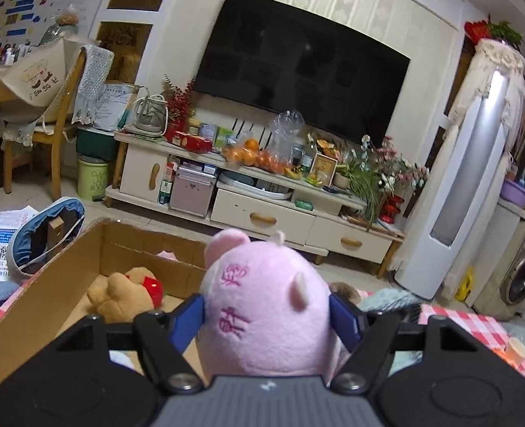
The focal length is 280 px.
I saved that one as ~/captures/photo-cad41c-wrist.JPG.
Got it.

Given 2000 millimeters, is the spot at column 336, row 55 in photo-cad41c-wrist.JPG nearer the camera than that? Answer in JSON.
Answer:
{"value": true}
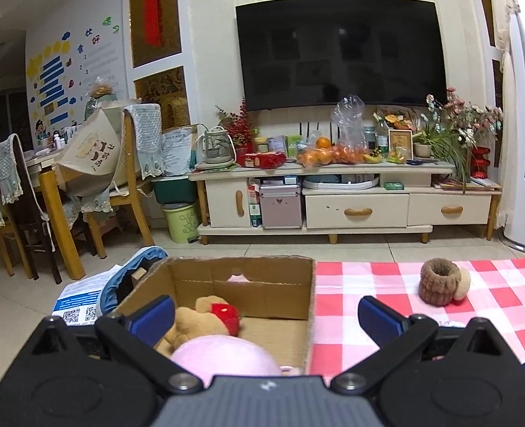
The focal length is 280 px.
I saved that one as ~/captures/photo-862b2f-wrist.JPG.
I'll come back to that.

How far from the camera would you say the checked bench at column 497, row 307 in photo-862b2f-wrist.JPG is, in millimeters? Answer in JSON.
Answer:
{"value_mm": 288}
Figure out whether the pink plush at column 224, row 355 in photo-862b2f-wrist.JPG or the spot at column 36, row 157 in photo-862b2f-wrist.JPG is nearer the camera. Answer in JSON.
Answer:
{"value": "pink plush at column 224, row 355 in photo-862b2f-wrist.JPG"}
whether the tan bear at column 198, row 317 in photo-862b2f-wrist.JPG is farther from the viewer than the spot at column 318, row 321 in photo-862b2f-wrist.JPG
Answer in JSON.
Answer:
{"value": false}
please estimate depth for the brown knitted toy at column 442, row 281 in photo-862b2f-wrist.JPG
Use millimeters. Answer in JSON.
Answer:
{"value_mm": 316}
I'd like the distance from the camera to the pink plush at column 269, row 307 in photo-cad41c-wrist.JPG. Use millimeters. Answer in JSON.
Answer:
{"value_mm": 106}
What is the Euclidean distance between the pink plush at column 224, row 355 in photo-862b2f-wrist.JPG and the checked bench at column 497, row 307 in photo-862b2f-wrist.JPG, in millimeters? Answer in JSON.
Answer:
{"value_mm": 386}
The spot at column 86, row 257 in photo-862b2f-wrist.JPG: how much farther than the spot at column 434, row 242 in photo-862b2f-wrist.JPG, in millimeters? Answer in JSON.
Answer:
{"value_mm": 278}
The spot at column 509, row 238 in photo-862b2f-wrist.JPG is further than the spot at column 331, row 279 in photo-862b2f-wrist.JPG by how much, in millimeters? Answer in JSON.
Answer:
{"value_mm": 633}
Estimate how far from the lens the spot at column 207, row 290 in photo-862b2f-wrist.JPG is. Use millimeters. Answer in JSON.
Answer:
{"value_mm": 357}
